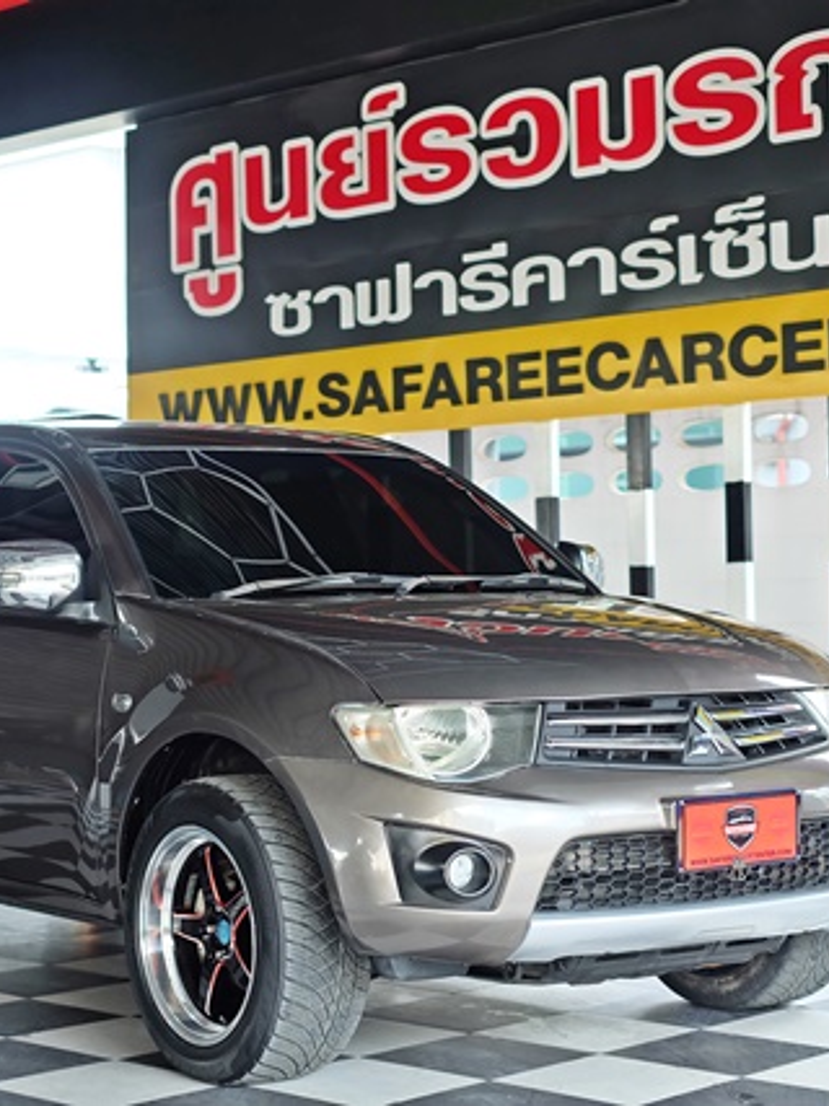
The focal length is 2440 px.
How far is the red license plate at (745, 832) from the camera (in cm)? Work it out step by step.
Opposite edges: (677, 837), (799, 826)
Physical span ≈ 26.8 cm
Apparent span = sqrt((799 - 677)^2 + (837 - 826)^2) = 122 px
Depth = focal length * physical span / apparent span = 2440 * 26.8 / 122 = 536.0 cm
